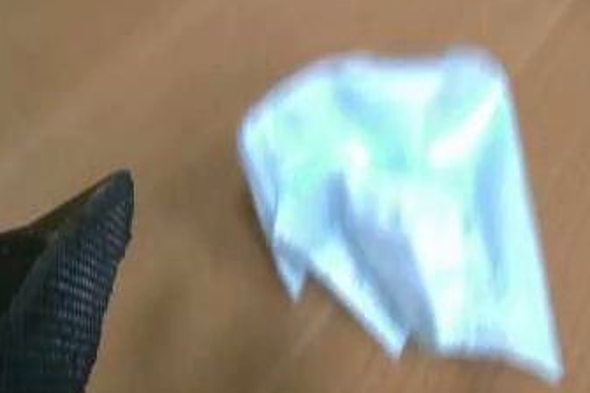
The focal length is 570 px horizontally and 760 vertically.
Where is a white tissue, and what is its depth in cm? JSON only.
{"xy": [383, 163], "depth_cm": 21.0}
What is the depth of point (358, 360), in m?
0.216
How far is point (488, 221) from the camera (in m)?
0.222
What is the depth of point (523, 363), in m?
0.216
